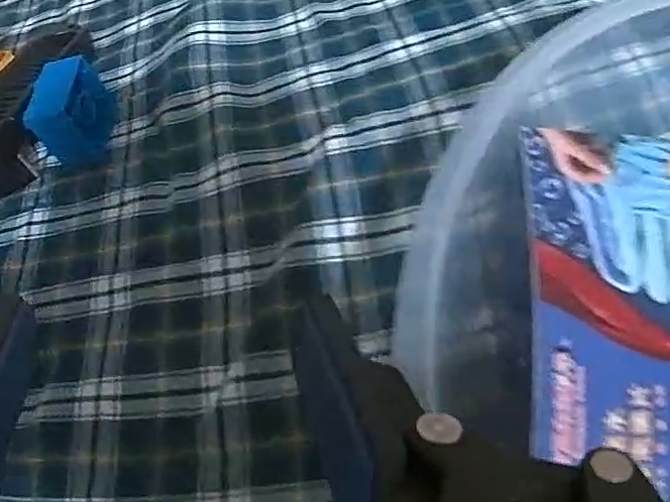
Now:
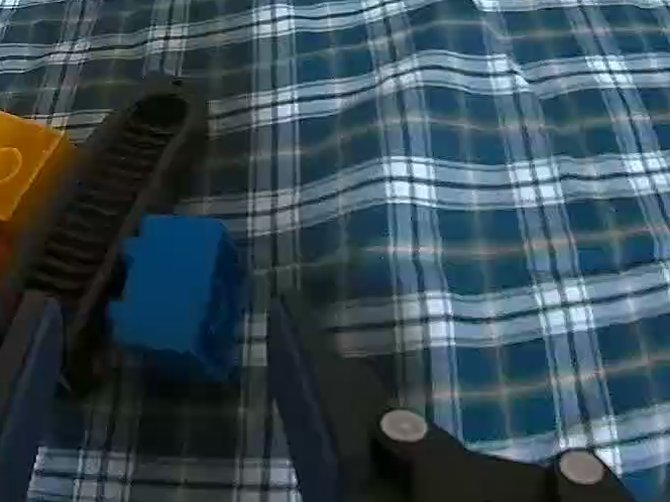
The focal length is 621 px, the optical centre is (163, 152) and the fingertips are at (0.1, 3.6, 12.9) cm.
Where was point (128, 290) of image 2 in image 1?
[32, 103]
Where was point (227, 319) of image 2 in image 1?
[81, 99]
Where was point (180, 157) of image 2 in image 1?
[74, 46]
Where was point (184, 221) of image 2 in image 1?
[63, 62]
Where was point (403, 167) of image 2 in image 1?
[202, 26]
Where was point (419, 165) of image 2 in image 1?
[213, 24]
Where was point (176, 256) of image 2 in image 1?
[58, 77]
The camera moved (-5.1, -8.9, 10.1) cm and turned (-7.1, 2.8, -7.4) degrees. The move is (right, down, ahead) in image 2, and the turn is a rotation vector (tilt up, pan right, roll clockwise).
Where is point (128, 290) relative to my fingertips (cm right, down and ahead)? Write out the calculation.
Match in image 1: (32, 103)
Lens distortion: small
Without the rotation = (32, 103) rotated by (7.1, -2.8, 7.4) degrees = (10, 4)
Disparity in y = 4 - 290 = -286 px
Pixels from centre = 4 - 152 = -148 px
Depth = (focal length * move down - pixels from centre * move ahead) / disparity = (621 * (-8.9) - (-148) * 10.1) / (-286) = (-5526.9 - (-1494.8)) / (-286) = -4032.1 / (-286) = 14.1 cm
Right of the camera = (x - centre x) * depth / focal length = (128 - 163) * 14.1 / 621 = -0.8 cm
Down from the camera = (y - centre y) * depth / focal length = (290 - 152) * 14.1 / 621 = 3.1 cm
From the fingertips = (right, down, depth) - fingertips = (-0.8, 3.1, 14.1) - (0.1, 3.6, 12.9) = (-0.9, -0.5, 1.2) cm
Between the fingers? maybe
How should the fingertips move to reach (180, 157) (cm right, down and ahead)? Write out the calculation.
Match in image 1: (74, 46)
Lens distortion: small
Without the rotation = (74, 46) rotated by (7.1, -2.8, 7.4) degrees = (60, -49)
Disparity in y = -49 - 157 = -206 px
Pixels from centre = -49 - 152 = -201 px
Depth = (focal length * move down - pixels from centre * move ahead) / disparity = (621 * (-8.9) - (-201) * 10.1) / (-206) = (-5526.9 - (-2030.1)) / (-206) = -3496.8 / (-206) = 17.0 cm
Right of the camera = (x - centre x) * depth / focal length = (180 - 163) * 17.0 / 621 = 0.5 cm
Down from the camera = (y - centre y) * depth / focal length = (157 - 152) * 17.0 / 621 = 0.1 cm
From the fingertips = (right, down, depth) - fingertips = (0.5, 0.1, 17.0) - (0.1, 3.6, 12.9) = (0.4, -3.5, 4.1) cm
Between the fingers? no
